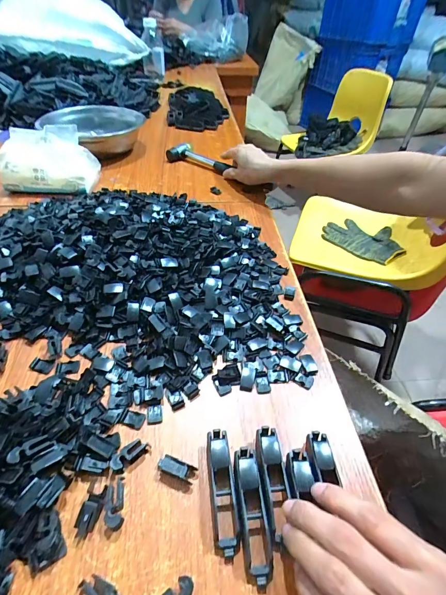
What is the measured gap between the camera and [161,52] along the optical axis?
1.101 metres

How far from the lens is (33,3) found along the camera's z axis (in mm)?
954

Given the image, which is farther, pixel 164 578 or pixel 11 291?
pixel 11 291

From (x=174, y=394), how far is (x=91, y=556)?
117 mm

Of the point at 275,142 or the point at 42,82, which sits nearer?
the point at 42,82

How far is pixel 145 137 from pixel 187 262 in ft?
1.713

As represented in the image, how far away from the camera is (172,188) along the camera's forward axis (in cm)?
55.3

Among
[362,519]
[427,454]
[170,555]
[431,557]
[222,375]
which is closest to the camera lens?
[431,557]

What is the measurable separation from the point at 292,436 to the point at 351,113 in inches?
74.66

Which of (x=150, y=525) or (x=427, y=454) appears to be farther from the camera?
(x=427, y=454)

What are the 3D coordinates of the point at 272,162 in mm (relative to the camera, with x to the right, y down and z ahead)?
(79, -213, 494)

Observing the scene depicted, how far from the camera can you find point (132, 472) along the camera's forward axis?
233 millimetres

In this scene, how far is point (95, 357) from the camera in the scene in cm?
29.9

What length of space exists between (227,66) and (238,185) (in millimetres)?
1224

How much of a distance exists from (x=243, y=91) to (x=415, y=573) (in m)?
1.828

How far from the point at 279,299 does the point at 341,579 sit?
0.811 feet

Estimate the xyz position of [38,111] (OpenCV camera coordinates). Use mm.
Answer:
(-435, -437, 738)

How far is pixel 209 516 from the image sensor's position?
0.215 m

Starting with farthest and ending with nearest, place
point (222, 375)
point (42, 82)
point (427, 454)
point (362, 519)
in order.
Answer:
point (42, 82) > point (427, 454) > point (222, 375) > point (362, 519)

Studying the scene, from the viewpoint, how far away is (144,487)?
0.741ft

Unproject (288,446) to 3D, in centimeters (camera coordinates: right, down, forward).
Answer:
(5.2, 11.8, 24.9)

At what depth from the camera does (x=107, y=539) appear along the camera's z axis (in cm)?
20.5

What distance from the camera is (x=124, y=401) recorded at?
0.877ft
